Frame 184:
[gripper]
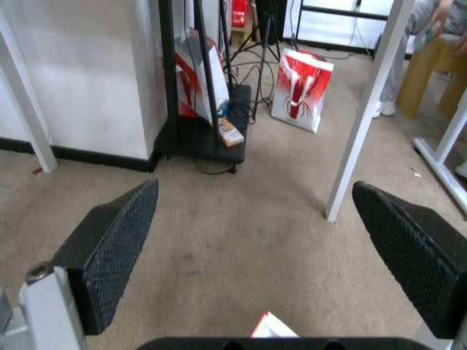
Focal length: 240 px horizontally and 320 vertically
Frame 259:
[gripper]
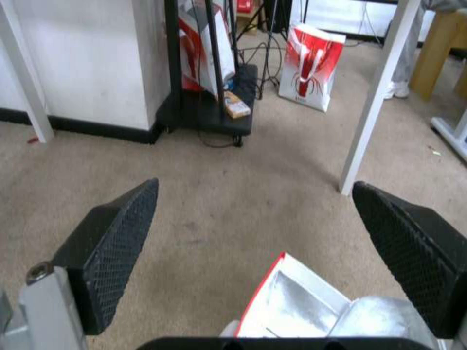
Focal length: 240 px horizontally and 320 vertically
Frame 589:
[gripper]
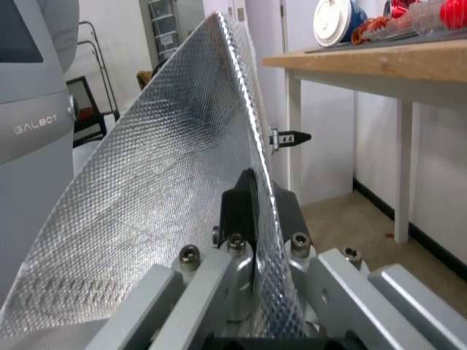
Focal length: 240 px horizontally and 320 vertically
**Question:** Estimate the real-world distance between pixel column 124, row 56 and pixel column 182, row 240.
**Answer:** 3276mm.

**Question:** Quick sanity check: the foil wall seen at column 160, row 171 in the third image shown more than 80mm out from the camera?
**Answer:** Yes.

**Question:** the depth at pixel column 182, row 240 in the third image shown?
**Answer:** 183mm.

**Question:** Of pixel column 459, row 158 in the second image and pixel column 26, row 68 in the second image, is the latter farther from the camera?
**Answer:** No.

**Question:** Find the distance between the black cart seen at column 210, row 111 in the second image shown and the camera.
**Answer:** 1062mm.

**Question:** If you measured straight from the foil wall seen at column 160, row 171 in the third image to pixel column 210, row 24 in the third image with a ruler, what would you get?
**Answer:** 84mm.

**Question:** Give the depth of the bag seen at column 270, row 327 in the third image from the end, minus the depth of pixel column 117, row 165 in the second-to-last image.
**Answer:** -518mm.

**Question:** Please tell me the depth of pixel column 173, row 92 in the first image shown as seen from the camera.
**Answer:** 1001mm.

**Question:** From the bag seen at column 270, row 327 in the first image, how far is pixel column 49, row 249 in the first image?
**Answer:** 773mm.

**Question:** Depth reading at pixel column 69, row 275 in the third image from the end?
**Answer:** 64mm.

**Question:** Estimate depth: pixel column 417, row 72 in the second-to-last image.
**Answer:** 1605mm.

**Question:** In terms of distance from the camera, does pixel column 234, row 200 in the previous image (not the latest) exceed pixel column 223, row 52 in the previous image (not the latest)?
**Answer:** No.

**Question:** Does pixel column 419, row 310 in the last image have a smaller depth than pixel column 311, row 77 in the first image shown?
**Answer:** Yes.

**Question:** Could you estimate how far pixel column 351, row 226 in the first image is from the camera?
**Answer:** 953mm.

